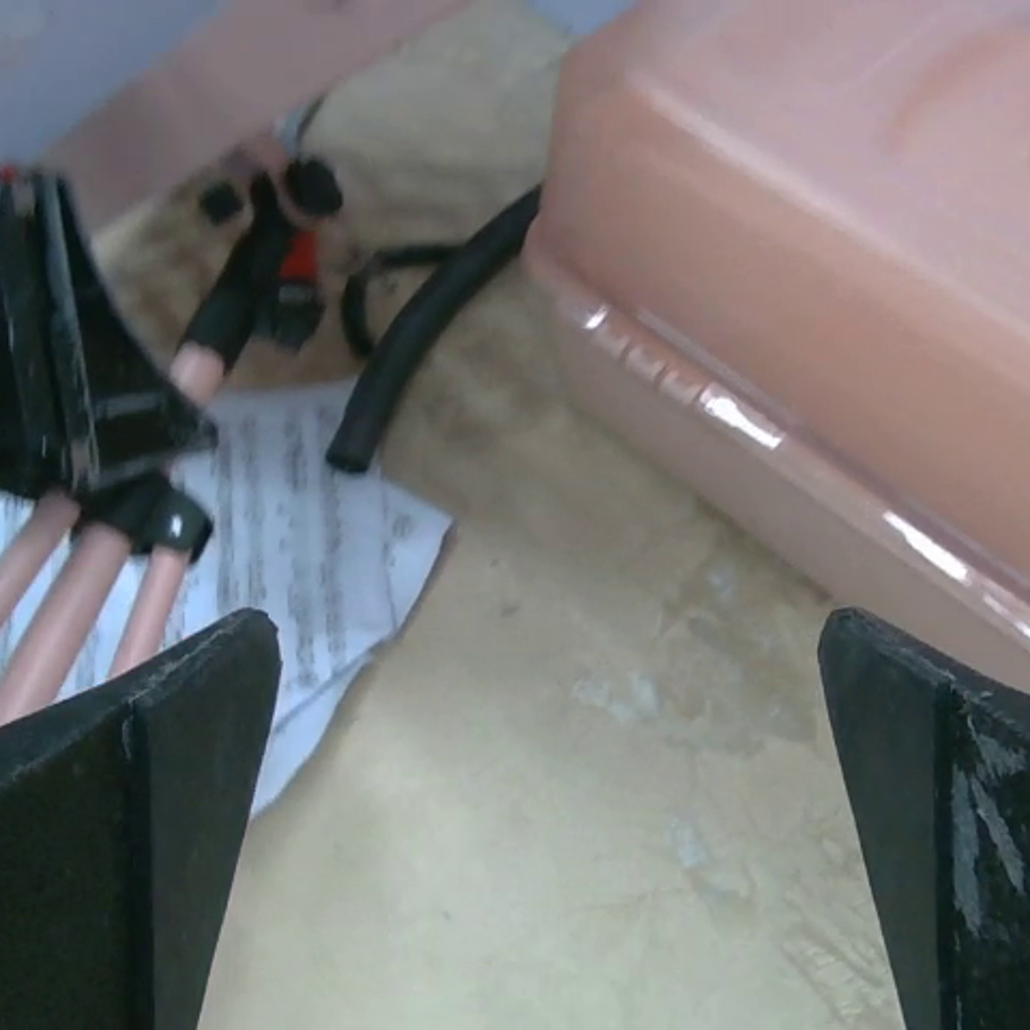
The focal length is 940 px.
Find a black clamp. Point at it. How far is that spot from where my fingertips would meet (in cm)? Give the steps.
Where the fingertips would meet: pixel (550, 625), depth ~ 15.0 cm
Black clamp: pixel (146, 509), depth ~ 33.8 cm
Ahead = object depth - fingertip depth = 33.8 - 15.0 = 18.8 cm
Right of the fingertips ~ -14.9 cm
Down from the fingertips ~ -2.3 cm
Total distance = sqrt(ahead**2 + right**2 + down**2) = sqrt(18.8**2 + (-14.9)**2 + (-2.3)**2) = 24.1 cm
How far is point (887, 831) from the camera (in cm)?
12.2
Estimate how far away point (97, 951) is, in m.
0.091
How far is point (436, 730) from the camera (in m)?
0.442
